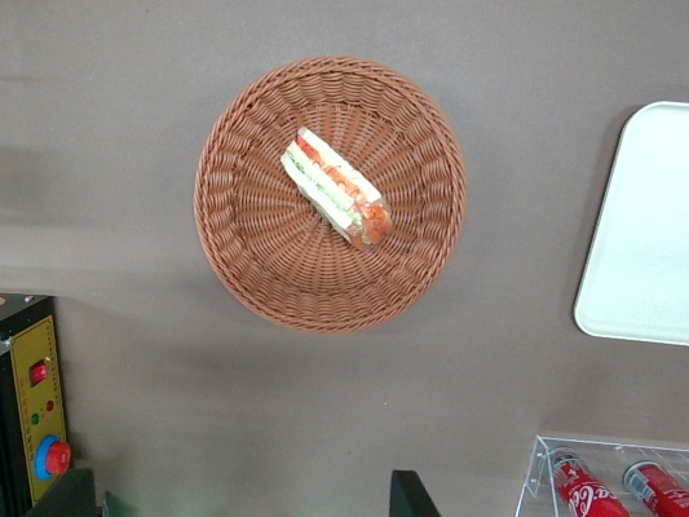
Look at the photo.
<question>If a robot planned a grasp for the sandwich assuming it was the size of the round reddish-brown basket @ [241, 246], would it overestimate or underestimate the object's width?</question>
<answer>Overestimate.</answer>
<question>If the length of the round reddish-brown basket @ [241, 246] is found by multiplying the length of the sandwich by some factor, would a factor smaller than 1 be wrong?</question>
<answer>Yes.</answer>
